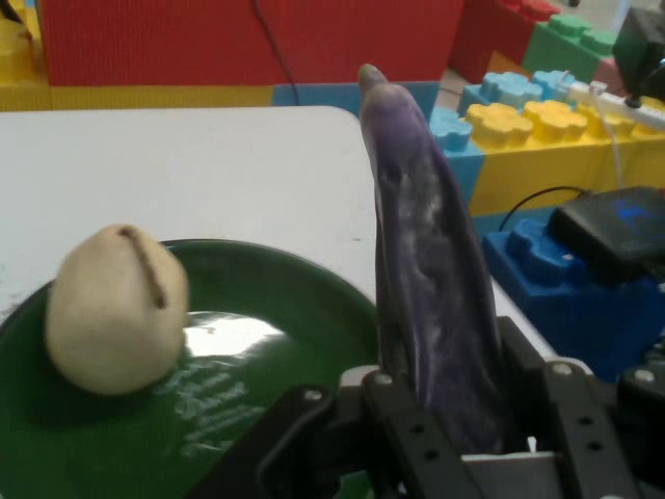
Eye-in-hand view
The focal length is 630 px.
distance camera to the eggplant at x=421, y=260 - 6.7 in
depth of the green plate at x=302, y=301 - 15.9 in
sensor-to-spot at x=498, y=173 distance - 49.1 in
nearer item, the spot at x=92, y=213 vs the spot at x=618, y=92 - the spot at x=92, y=213
